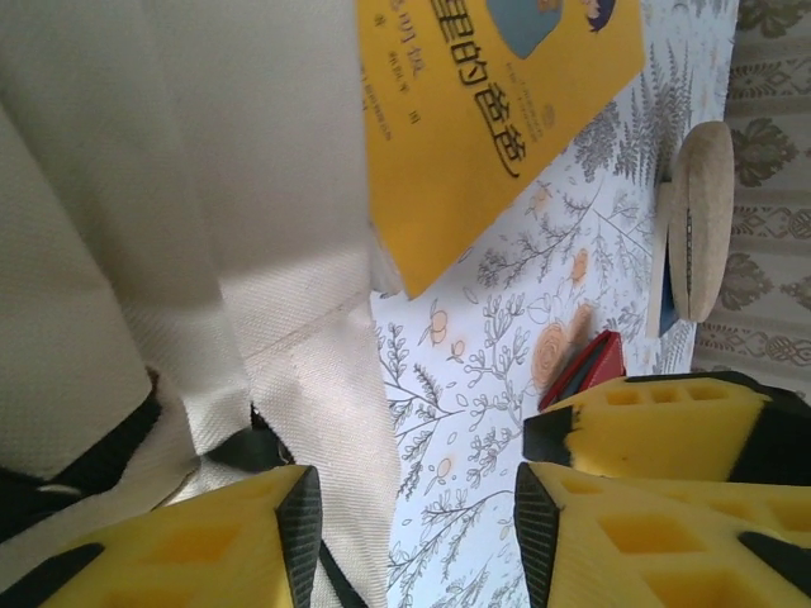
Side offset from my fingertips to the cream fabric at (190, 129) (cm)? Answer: left: 4.4 centimetres
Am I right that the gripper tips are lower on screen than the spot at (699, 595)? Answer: no
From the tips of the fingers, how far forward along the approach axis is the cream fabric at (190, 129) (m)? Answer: 0.030 metres
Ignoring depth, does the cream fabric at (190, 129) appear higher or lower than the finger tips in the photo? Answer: higher
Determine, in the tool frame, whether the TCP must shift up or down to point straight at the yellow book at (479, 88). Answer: up
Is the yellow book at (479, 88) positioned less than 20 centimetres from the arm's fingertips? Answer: yes
